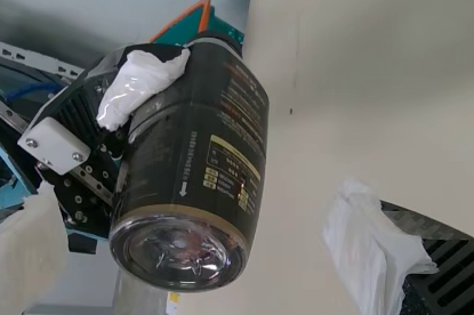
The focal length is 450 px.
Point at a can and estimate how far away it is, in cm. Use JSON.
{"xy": [189, 204], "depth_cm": 18.2}
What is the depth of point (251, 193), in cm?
20.4
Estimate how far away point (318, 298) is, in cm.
44.2
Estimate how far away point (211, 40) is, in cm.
24.6
